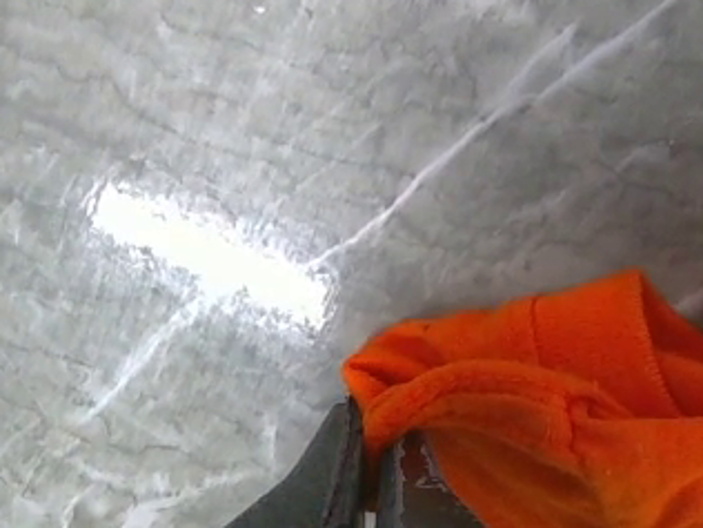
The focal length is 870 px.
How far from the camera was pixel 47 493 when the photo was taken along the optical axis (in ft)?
0.559

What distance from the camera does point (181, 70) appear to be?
14.6 centimetres

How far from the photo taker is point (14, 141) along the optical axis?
153 millimetres

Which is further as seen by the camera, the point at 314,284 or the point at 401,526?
the point at 314,284

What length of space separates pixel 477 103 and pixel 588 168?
21mm

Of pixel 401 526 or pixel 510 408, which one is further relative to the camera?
pixel 510 408

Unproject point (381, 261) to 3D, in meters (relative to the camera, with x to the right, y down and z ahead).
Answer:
(0.005, 0.000, 0.149)

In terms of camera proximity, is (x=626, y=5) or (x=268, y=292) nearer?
(x=626, y=5)

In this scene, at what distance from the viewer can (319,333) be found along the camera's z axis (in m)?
0.154

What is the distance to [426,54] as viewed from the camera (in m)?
0.139

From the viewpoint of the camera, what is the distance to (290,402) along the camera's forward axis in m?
0.158

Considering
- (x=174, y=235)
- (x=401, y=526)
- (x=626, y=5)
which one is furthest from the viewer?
(x=174, y=235)

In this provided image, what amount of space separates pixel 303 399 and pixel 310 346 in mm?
10

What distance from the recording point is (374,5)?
5.46 inches

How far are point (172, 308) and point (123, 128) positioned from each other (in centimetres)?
3.2

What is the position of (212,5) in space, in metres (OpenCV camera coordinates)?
(-0.022, -0.041, 0.143)

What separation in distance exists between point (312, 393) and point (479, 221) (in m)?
0.043

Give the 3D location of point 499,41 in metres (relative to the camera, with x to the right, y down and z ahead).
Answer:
(0.023, -0.035, 0.137)

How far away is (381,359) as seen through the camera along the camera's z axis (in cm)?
14.7

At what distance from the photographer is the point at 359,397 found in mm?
147

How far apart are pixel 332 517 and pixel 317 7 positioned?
3.22 inches

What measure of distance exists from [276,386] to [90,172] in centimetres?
4.9

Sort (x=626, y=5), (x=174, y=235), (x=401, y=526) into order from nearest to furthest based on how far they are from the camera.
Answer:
(x=401, y=526), (x=626, y=5), (x=174, y=235)
